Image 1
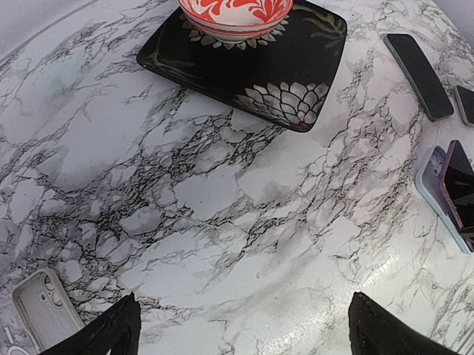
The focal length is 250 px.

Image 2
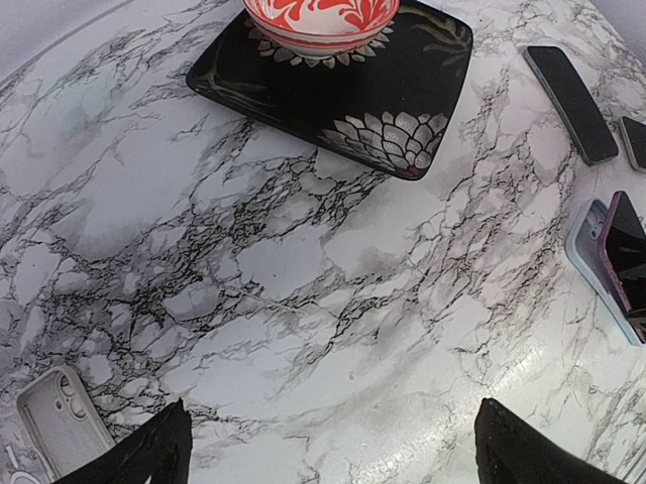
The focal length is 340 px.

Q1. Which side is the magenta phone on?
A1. right

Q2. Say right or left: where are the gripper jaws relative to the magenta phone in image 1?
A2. left

